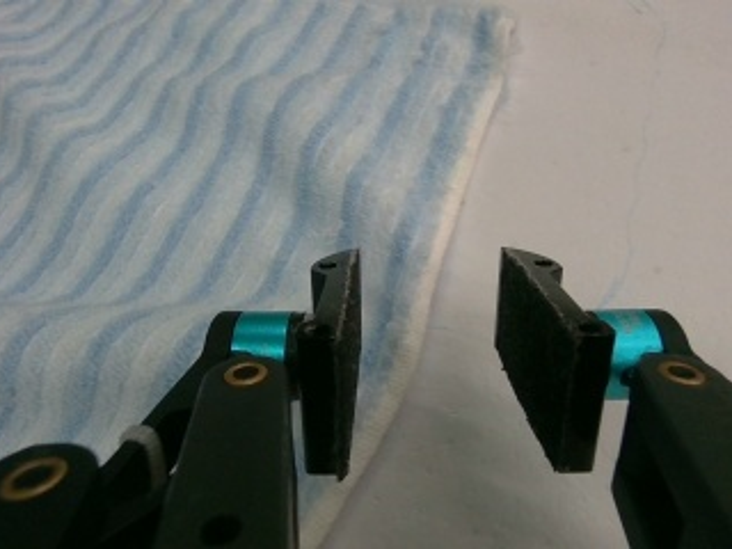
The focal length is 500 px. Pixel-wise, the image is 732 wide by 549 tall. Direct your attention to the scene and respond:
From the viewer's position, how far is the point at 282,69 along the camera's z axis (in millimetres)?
200

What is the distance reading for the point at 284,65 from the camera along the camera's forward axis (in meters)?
0.202

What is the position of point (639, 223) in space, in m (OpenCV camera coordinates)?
(0.079, -0.015, 0.141)

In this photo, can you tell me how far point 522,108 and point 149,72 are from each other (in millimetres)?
153

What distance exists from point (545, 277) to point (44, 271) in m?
0.151

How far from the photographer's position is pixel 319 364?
7.2 cm

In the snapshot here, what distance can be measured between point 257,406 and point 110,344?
98 mm

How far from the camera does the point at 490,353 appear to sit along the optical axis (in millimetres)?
126

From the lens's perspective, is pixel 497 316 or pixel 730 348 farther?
pixel 730 348

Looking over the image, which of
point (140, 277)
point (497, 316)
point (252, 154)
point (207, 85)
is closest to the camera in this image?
point (497, 316)

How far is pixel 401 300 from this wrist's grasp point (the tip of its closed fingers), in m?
0.025

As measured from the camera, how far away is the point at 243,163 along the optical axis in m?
0.174

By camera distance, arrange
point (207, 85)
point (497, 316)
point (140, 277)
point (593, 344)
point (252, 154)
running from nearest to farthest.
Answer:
point (593, 344), point (497, 316), point (140, 277), point (252, 154), point (207, 85)

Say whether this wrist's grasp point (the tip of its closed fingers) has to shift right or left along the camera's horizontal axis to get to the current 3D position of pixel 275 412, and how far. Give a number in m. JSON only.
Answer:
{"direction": "left", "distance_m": 0.023}

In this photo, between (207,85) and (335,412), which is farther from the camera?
(207,85)

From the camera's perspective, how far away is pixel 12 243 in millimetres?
167

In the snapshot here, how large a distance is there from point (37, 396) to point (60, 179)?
0.084m

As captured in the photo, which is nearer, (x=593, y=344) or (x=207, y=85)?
(x=593, y=344)

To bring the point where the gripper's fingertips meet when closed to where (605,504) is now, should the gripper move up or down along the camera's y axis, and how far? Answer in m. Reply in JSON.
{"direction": "down", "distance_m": 0.043}

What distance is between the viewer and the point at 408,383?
0.408 feet

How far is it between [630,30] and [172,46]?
7.44 inches

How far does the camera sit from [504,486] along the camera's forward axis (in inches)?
4.28

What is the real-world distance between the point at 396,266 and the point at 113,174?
0.110 metres

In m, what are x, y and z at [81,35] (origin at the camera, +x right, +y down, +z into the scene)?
(-0.133, -0.111, 0.234)

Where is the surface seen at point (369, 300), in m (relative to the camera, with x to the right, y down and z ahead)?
(0.001, 0.007, 0.138)

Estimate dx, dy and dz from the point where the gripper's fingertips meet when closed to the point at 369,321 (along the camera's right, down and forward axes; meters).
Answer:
(-0.011, 0.006, 0.023)

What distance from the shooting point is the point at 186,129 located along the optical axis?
187 mm
